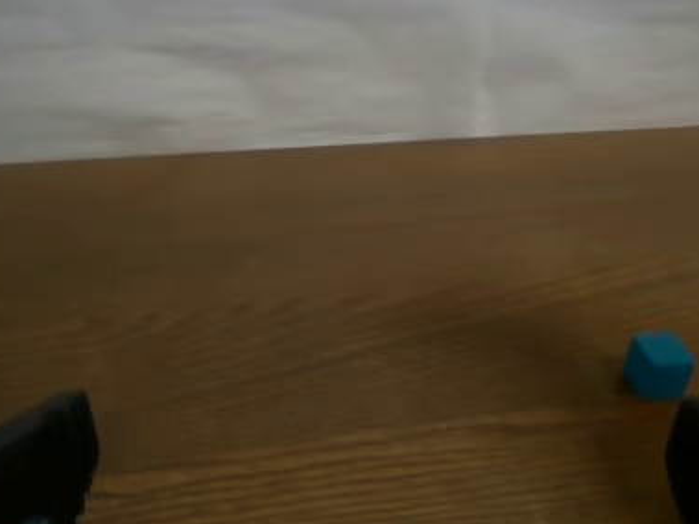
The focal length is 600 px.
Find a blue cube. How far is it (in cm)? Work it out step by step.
Location: (659, 364)
Edges: (659, 331), (659, 399)
Size in pixels = 399 - 331 = 68 px
Physical size ≈ 4.0 cm
Distance = focal length * physical size / size in pixels = 600 * 4.0 / 68 = 35.3 cm
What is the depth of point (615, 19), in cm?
64.6
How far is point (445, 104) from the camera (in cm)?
65.6
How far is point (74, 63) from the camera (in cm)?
55.9
